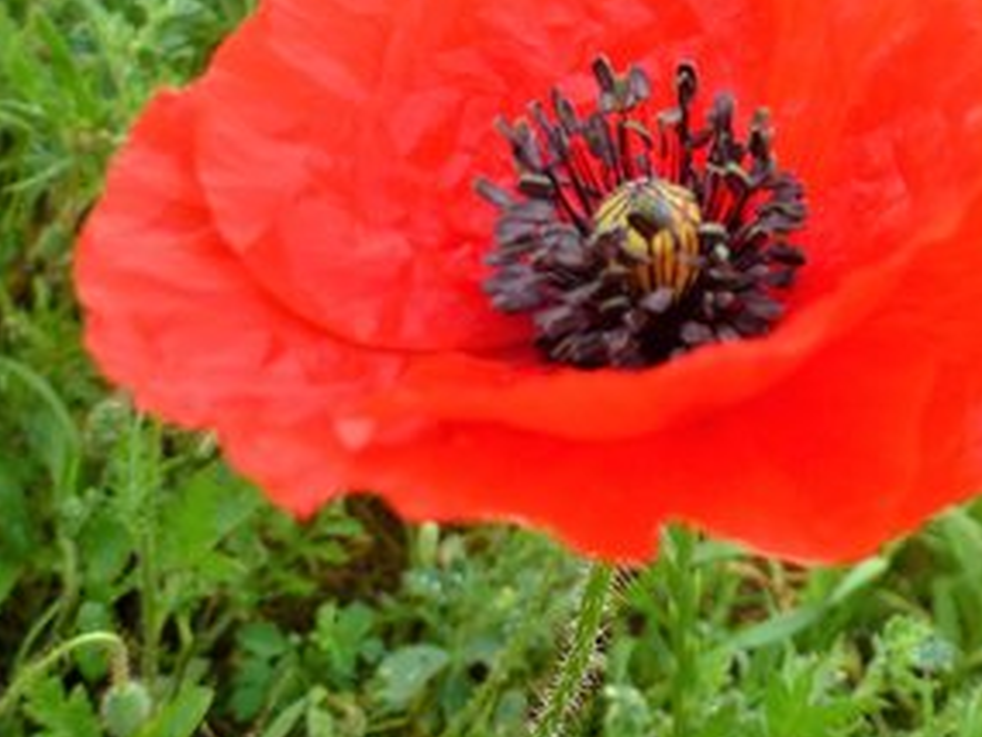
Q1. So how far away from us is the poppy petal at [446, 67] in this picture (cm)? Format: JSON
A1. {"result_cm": 20.2}

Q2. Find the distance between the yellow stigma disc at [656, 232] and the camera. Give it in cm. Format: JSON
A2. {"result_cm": 19.5}

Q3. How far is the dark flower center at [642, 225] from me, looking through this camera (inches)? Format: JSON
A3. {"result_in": 7.7}

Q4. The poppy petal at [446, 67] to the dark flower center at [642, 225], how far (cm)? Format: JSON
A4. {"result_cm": 2.0}

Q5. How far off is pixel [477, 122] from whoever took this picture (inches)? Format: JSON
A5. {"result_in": 8.0}

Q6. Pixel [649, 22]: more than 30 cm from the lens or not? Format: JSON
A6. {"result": false}

